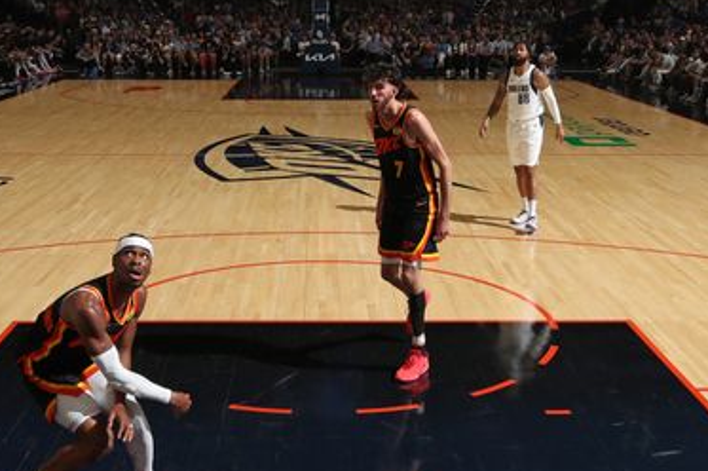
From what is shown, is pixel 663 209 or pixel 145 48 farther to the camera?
pixel 145 48

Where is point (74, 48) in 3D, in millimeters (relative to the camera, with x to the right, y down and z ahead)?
(-8561, -5740, 30340)

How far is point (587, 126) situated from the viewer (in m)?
17.2

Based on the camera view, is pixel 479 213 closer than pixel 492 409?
No

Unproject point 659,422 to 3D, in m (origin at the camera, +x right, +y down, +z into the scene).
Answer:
(1.58, 0.96, 5.32)

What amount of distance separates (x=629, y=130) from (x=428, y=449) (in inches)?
505

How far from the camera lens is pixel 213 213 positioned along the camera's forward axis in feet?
33.6

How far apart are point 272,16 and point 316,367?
28.6m

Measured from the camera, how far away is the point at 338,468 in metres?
4.73

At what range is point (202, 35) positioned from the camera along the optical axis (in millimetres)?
29771

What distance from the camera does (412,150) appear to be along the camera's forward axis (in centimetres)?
563

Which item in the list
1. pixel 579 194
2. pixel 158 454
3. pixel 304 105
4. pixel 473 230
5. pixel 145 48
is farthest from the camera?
pixel 145 48

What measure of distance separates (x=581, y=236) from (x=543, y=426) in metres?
4.46

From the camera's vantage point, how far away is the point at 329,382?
19.0 ft

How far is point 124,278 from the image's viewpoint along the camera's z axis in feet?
12.1

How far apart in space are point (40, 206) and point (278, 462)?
670cm

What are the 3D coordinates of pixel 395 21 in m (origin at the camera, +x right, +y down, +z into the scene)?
(1.34, -6.87, 32.04)

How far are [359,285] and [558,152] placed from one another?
734 cm

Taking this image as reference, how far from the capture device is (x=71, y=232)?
9.48m

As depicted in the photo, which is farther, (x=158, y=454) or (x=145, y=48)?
(x=145, y=48)

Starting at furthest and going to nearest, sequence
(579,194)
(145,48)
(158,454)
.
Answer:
(145,48), (579,194), (158,454)

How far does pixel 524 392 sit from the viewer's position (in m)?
5.70

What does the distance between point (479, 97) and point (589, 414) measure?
1702 cm
